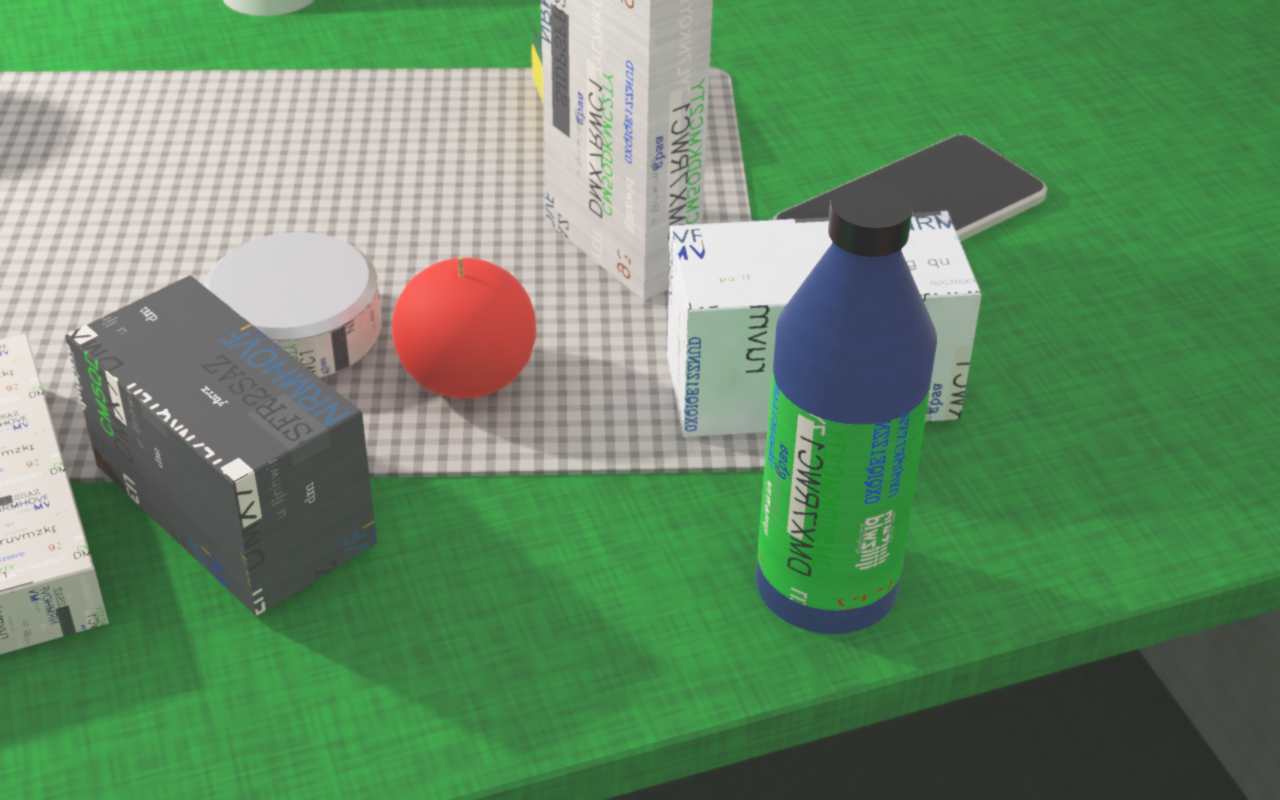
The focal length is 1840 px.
What depth does the camera see the can seen at (304, 296) at? No need to be exact. Reply in plain English. From where the picture was taken, the can seen at (304, 296) is about 887 mm away.
Measure the straight-line distance from the box seen at (225, 441) to the can seen at (304, 296). No need to be exact. Reply in plain English. The real-world distance between the box seen at (225, 441) and the can seen at (304, 296) is approximately 158 mm.
Find the distance between point (293, 43) and the camera. No need to be exact. Reply in plain English. The distance from the camera to point (293, 43) is 1139 mm.
Need the camera-distance difference: point (351, 394) minus the box seen at (225, 441). No need to be exact. Reply in plain English. From the camera, point (351, 394) is more distant than the box seen at (225, 441) by 143 mm.
Estimate the distance from the camera to the bottle seen at (846, 421). No need to be exact. Reply in plain English. The estimated depth of the bottle seen at (846, 421) from the camera is 700 mm.
I need the actual distance from point (293, 581) to the bottle seen at (846, 421), not the on-screen one. No need to be exact. Reply in plain English. distance from point (293, 581) to the bottle seen at (846, 421) is roughly 251 mm
How much distance lies between point (222, 436) and point (461, 56), point to point? No need to be exact. Reply in plain English. From point (222, 436) to point (461, 56) it is 450 mm.
Which one is more distant from the lens: point (827, 403) or point (1006, 58)? Reply in plain English. For point (827, 403) versus point (1006, 58), the deeper object is point (1006, 58).
